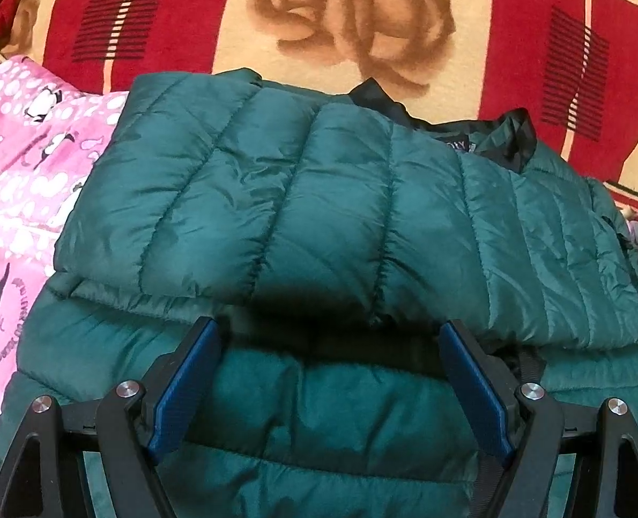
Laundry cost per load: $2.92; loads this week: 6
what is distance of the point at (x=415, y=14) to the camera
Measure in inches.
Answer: It's roughly 9.4in from the lens.
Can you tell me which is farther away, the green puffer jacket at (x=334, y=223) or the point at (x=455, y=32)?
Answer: My answer is the point at (x=455, y=32).
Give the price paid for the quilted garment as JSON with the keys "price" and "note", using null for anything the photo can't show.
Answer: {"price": null, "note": "The photo can't show what was paid for it."}
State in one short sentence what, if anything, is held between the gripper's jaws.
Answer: The jaws are open and hold nothing between them, though they are right over the green jacket.
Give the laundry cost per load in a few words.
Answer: $2.92 per load
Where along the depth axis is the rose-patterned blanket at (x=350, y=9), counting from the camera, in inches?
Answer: 9.5in from the camera.
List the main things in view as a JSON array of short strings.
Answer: ["green quilted jacket", "red and tan blanket with a rose pattern", "pink patterned fabric", "two black gripper jaws with blue pads"]
